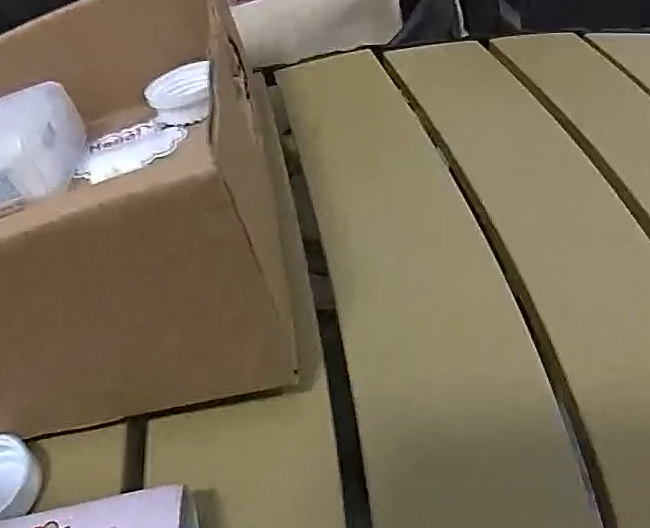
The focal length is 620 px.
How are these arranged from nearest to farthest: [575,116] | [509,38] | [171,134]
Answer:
[575,116], [171,134], [509,38]

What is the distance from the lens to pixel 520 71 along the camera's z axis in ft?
0.904

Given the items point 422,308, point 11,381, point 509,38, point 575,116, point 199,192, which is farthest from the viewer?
point 509,38

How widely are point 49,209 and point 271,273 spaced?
51 millimetres

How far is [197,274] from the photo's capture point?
124 millimetres

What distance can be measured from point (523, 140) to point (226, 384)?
15.5cm

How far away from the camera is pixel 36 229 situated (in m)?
0.111

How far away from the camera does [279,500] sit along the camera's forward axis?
13.7cm

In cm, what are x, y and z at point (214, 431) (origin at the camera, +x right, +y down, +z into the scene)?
(-2.9, 4.4, 15.4)

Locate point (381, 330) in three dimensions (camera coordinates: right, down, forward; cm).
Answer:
(1.6, 1.8, 17.1)

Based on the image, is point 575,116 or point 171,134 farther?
point 171,134

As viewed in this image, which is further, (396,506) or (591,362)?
(591,362)

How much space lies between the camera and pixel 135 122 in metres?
0.289

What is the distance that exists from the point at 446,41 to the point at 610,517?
0.256 meters

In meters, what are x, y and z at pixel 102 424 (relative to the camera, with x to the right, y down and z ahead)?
(-0.062, 0.044, 0.160)

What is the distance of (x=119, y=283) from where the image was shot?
0.122 metres

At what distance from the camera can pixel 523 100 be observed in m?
0.254

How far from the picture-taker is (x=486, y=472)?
0.442 feet

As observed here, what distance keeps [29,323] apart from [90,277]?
21 mm

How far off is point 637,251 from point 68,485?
0.611 feet

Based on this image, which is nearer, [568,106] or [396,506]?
[396,506]

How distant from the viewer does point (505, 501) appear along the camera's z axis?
0.422 ft

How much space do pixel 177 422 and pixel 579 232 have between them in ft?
0.457
